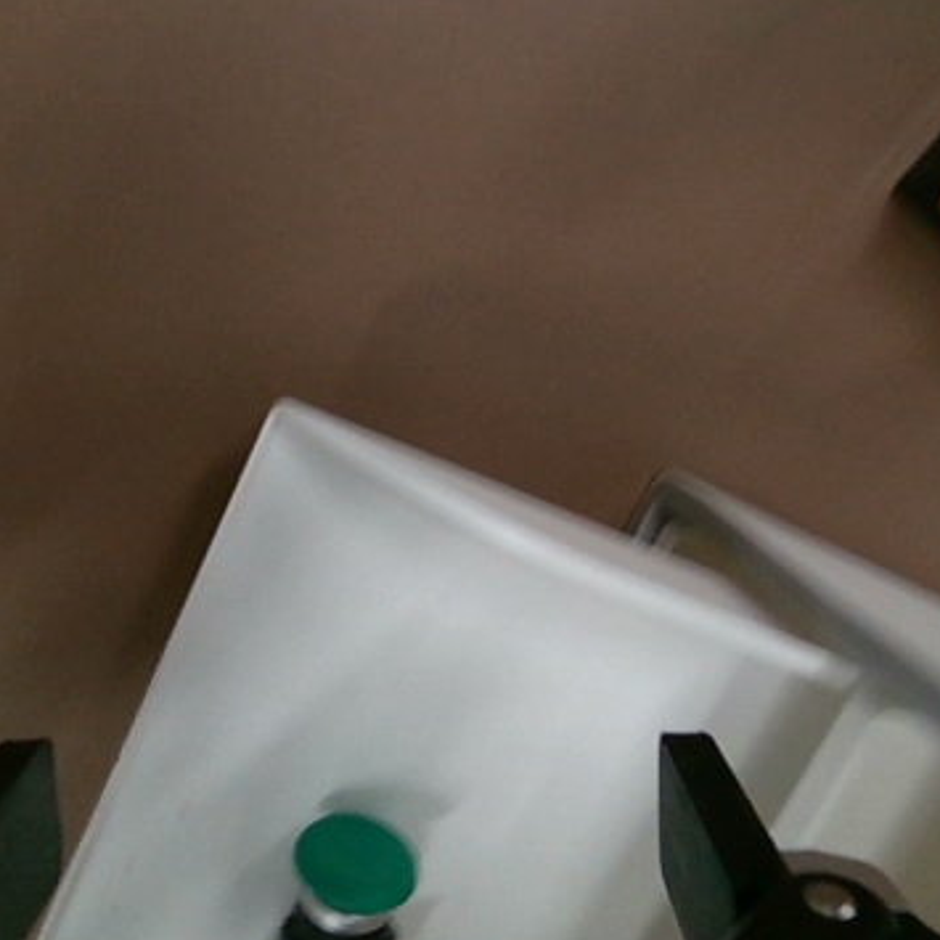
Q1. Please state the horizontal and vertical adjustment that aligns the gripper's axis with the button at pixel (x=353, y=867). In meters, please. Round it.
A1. 0.01 meters to the left, 0.10 meters down

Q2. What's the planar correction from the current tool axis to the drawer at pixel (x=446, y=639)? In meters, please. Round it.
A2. 0.02 meters to the right, 0.04 meters down

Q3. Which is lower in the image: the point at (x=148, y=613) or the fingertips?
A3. the fingertips

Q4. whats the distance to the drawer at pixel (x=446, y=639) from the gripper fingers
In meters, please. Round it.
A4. 0.15 meters

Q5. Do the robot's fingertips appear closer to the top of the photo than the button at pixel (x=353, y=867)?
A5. yes

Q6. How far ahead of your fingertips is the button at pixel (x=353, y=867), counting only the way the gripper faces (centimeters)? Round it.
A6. 13 centimeters

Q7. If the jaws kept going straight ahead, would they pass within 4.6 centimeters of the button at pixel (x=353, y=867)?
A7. no

